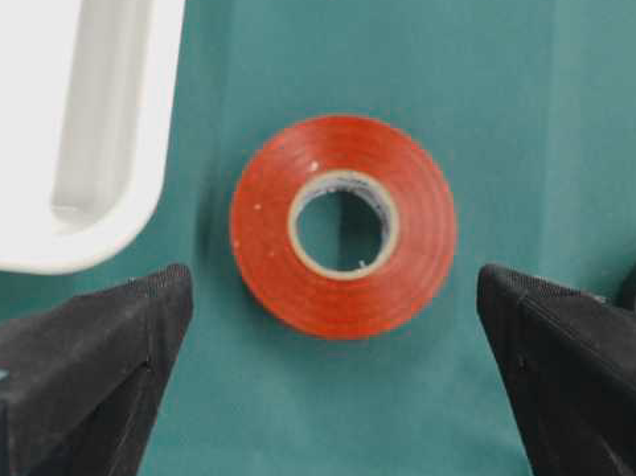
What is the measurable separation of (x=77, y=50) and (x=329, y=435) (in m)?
0.155

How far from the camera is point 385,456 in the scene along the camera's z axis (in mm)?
274

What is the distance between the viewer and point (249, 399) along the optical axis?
27.2 cm

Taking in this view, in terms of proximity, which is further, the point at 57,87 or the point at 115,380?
the point at 57,87

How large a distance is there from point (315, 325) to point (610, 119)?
0.137m

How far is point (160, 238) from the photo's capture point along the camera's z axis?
279mm

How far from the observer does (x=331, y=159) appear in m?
0.271

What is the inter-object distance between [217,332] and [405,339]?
63mm

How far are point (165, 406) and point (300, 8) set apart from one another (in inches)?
5.78

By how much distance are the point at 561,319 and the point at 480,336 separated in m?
0.165

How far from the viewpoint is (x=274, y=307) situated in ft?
0.857

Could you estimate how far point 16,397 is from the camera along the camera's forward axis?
3.71 inches

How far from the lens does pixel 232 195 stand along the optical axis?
28.5 centimetres

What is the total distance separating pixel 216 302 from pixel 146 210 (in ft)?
0.158

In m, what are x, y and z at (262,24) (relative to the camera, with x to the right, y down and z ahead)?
(-0.020, -0.076, 0.300)

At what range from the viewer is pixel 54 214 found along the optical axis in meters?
0.275

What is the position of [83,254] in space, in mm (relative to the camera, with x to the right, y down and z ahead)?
(-66, 5, 235)

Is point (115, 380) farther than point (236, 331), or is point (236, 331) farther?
point (236, 331)

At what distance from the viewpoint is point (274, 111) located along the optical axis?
29.4cm

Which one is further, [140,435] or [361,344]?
[361,344]

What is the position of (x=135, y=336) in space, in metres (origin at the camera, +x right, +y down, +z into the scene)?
(-0.029, 0.016, 0.133)
